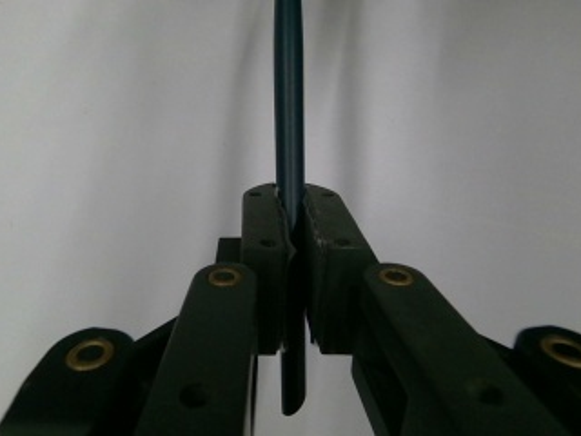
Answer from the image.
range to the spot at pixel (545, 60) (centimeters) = 17.9
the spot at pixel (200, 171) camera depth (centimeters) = 15.3
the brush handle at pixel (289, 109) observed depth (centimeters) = 9.3
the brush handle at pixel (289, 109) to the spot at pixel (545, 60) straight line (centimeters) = 14.7
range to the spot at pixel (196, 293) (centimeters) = 6.6
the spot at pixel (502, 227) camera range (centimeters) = 15.0
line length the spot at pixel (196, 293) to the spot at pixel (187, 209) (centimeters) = 8.6
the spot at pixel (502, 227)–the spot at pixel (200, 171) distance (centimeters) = 11.5
